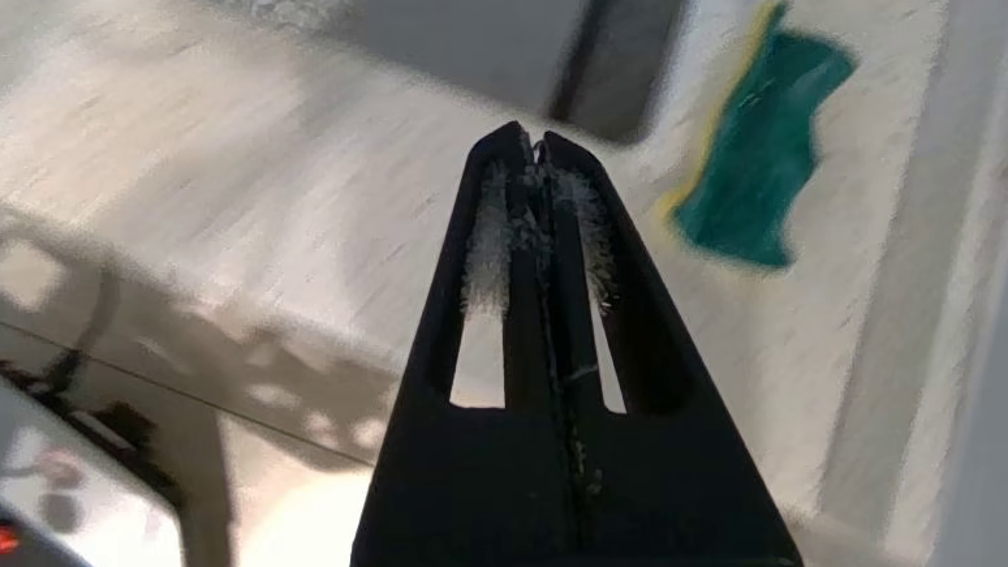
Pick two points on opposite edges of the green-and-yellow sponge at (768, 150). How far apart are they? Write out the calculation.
Real span ≈ 9.9 cm
Endpoints: (713, 257), (827, 36)
Span in the image = √((827 − 713)² + (257 − 36)²) = 249 px
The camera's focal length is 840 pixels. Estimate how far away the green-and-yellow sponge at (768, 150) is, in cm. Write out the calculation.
Distance from the camera = focal length × real span ÷ span in the image = 840 × 9.9 ÷ 249 = 33.4 cm
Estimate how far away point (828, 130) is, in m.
0.326
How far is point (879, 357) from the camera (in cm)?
30.6
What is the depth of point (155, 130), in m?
0.310
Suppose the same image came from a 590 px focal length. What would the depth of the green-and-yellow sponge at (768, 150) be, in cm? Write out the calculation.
Distance from the camera = focal length × real span ÷ span in the image = 590 × 9.9 ÷ 249 = 23.5 cm
